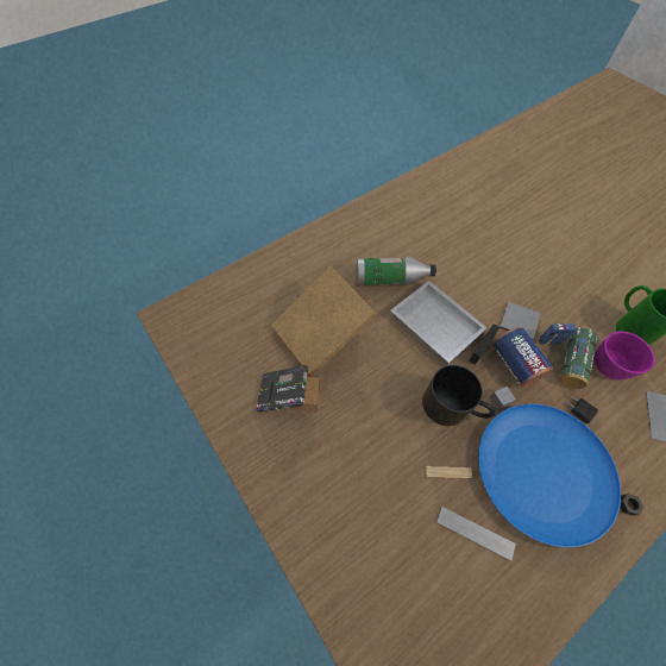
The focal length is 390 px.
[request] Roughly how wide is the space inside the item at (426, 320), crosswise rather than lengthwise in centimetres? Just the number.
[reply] 12
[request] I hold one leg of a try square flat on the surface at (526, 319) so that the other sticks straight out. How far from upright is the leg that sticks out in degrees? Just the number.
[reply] 0
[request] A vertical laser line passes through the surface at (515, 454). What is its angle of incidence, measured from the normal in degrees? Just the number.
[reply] 0
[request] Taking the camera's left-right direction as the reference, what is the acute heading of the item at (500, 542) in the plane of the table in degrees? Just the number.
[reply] 26
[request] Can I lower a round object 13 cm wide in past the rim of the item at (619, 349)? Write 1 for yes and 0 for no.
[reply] 0
